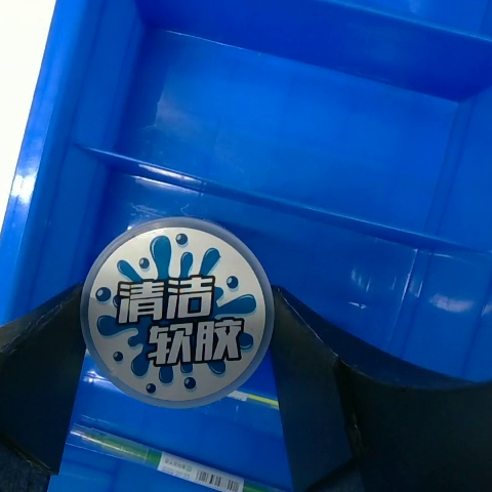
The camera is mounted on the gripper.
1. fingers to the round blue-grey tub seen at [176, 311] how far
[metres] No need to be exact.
0.02 m.
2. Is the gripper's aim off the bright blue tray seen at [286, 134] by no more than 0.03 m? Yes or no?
No.
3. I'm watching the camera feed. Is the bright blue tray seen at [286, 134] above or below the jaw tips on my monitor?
Above.
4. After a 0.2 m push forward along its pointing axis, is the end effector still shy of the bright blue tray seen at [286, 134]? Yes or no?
No.
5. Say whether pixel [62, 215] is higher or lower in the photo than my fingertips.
Higher.
